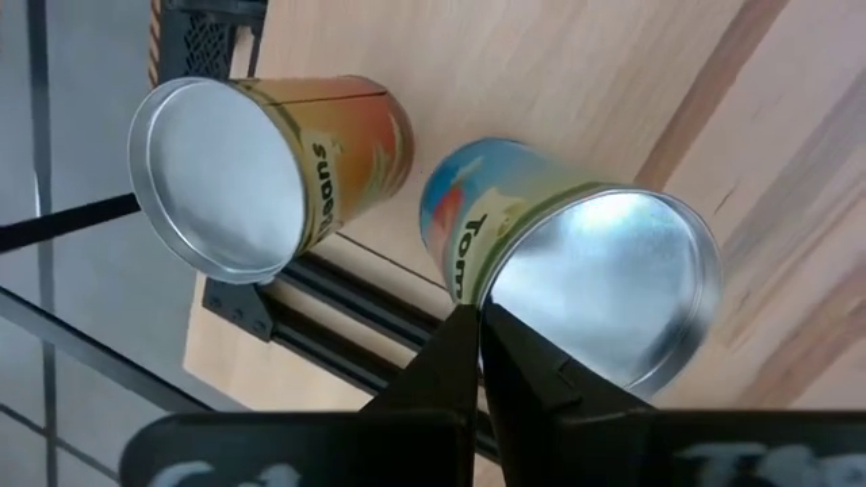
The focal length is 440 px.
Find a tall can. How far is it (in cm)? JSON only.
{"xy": [268, 156], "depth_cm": 13.2}
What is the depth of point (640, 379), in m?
0.127
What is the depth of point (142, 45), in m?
1.309
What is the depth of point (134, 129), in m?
0.141
